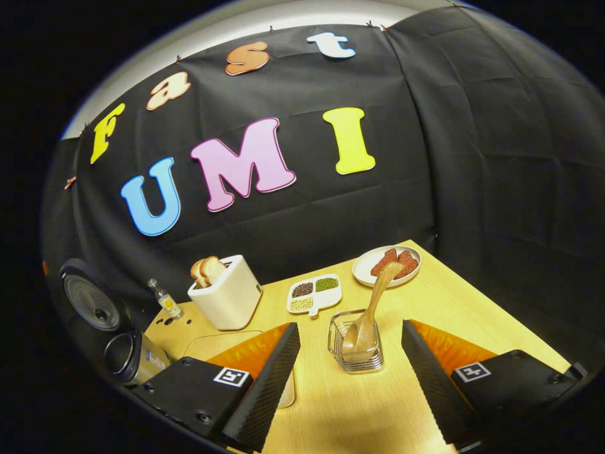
Give me the depth of the plate at <362, 270>. Tell me briefly. Answer: The camera is 59.3 cm from the plate at <362, 270>.
What's the camera's distance to the chopstick holder at <355, 349>? Tell me briefly. Answer: It's about 24.7 cm away.
Can you tell how far the table at <482, 306> is from the camera? Tell me briefly. Answer: 27.4 cm or so.
Which is the far one, the surface at <340, 205> or the wooden spoon at <372, 306>? Tell me briefly. Answer: The more distant is the surface at <340, 205>.
what is distance of the surface at <259, 309> to the camera
Tell me briefly. Answer: About 58.7 cm from the camera.
Measure the straight-line distance from the table at <482, 306> to the wooden spoon at <372, 306>. Tell me briefly. Answer: About 26.6 cm.
I need the actual distance from the surface at <189, 320> to the surface at <335, 164>, not the on-screen one. Tell me briefly. Answer: Estimated: 87.8 cm.
